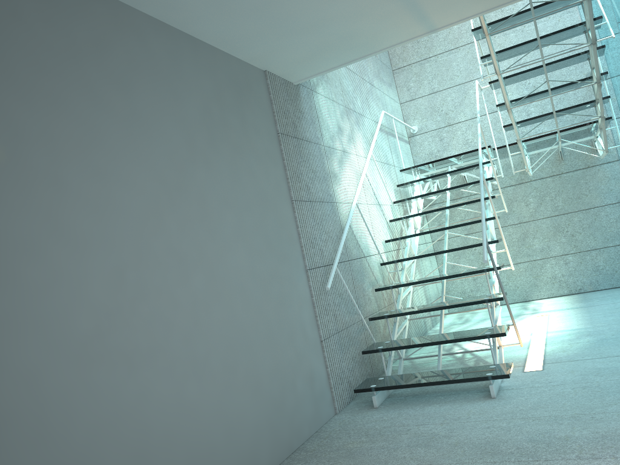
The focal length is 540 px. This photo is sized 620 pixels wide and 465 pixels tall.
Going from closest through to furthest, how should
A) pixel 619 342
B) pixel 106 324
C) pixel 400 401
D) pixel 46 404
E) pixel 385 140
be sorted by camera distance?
pixel 46 404
pixel 106 324
pixel 400 401
pixel 619 342
pixel 385 140

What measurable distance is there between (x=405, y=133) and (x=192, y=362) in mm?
4581

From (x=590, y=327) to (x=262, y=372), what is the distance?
2586mm

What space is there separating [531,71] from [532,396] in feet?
8.52

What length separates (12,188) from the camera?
1511 mm

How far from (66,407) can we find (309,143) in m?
2.31

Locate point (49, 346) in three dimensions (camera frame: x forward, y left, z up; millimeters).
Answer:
(1502, 728, -372)

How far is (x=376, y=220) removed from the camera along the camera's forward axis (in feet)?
14.3

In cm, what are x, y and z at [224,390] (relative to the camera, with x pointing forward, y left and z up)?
(215, 34, -71)

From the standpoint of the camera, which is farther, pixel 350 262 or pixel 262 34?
pixel 350 262

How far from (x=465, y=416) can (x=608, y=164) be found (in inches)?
151

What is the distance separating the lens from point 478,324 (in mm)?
4826

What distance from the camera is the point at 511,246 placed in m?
5.65

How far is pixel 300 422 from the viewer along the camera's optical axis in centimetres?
261

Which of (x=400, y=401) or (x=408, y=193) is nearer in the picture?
(x=400, y=401)

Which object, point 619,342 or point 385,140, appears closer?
point 619,342

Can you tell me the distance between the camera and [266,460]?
7.51ft

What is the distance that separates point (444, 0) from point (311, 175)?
4.18 feet

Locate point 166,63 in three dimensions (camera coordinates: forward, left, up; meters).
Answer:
(2.31, 0.62, 0.65)

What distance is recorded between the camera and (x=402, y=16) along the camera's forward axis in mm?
2808

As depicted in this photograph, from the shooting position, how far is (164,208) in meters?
2.07

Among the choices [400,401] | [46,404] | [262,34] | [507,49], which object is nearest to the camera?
[46,404]

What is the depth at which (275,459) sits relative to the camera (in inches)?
92.7
